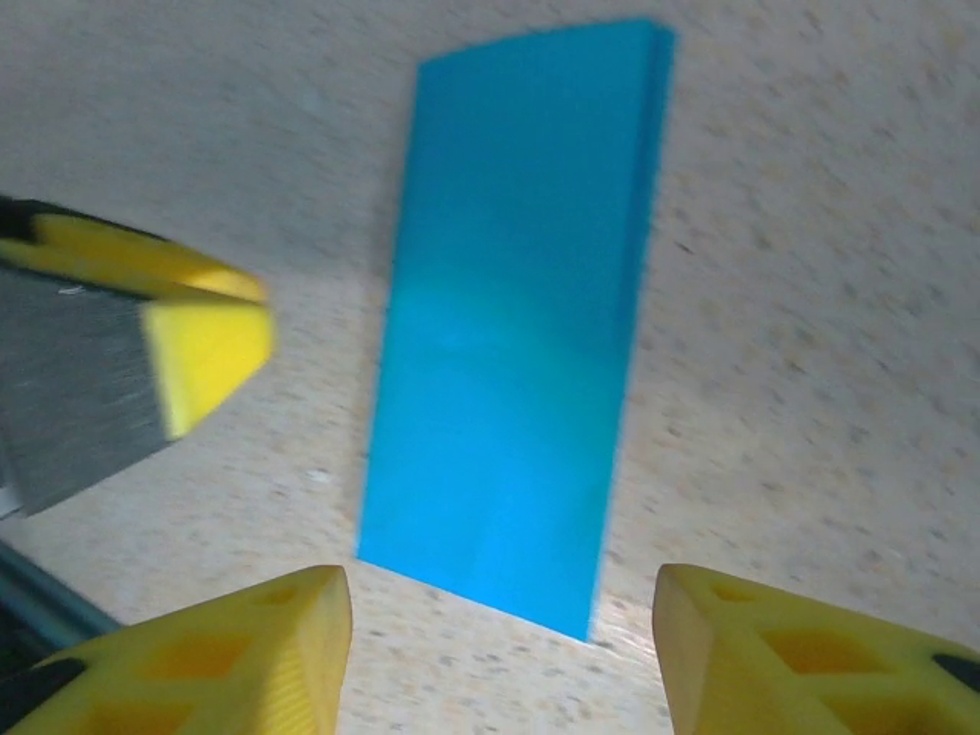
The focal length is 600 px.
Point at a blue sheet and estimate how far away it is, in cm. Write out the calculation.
Location: (536, 146)
Edges: (472, 600), (550, 32)
Apparent size = √((550 - 472)² + (600 - 32)²) = 573 px
True size ≈ 20.0 cm
Distance from the camera = focal length × true size / apparent size = 600 × 20.0 / 573 = 20.9 cm
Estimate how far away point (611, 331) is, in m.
0.190
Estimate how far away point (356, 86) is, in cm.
25.1
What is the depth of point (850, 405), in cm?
15.6
